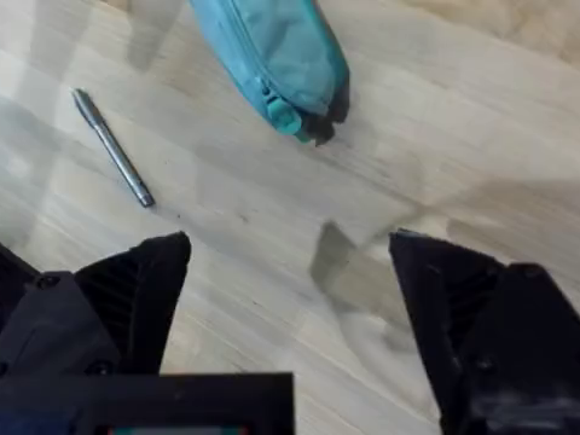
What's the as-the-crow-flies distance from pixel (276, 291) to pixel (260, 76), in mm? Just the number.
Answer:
183
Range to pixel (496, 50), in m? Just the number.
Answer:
0.317
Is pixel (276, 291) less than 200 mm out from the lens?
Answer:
no
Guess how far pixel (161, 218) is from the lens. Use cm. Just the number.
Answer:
42.1
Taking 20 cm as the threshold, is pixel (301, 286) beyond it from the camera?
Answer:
yes
